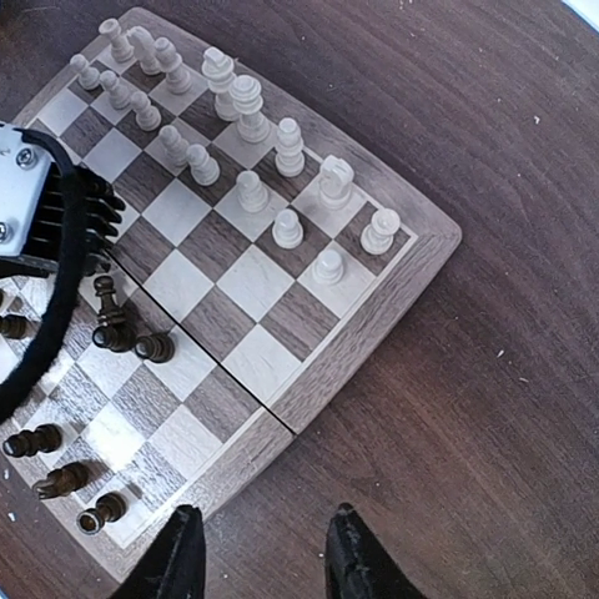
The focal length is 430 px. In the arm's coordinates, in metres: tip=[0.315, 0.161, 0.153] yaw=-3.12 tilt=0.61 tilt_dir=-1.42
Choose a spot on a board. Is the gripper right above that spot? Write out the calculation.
Board: at (185, 429)
Spot straight below the gripper: (284, 447)
Offset right in the picture: about -0.052 m
Offset up in the picture: about 0.008 m
Picture right, in the arm's axes = (cos(yaw), sin(yaw)) = (cos(-3.12), sin(-3.12)) = (-1.000, -0.022)
Picture up, in the arm's axes = (-sin(yaw), cos(yaw)) = (0.022, -1.000)
Move = offset right * picture right + offset up * picture up = -0.052 * (-1.000, -0.022) + 0.008 * (0.022, -1.000) = (0.052, -0.007) m
New position = tip + move = (0.315, 0.161) + (0.052, -0.007) = (0.367, 0.154) m
Distance to move = sqrt(0.052^2 + (-0.007)^2) = 0.052 m
Lined up (within 0.02 m)? 0.052 >= 0.02, so no
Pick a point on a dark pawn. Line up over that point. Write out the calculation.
Dark pawn: at (44, 439)
Spot straight below the gripper: (284, 447)
Offset right in the picture: about -0.131 m
Offset up in the picture: about -0.001 m
Picture right, in the arm's axes = (cos(yaw), sin(yaw)) = (cos(-3.12), sin(-3.12)) = (-1.000, -0.022)
Picture up, in the arm's axes = (-sin(yaw), cos(yaw)) = (0.022, -1.000)
Move = offset right * picture right + offset up * picture up = -0.131 * (-1.000, -0.022) + (-0.001) * (0.022, -1.000) = (0.131, 0.004) m
New position = tip + move = (0.315, 0.161) + (0.131, 0.004) = (0.446, 0.165) m
Distance to move = sqrt(0.131^2 + 0.004^2) = 0.131 m
Lined up already (within 0.02 m)? 0.131 >= 0.02, so no
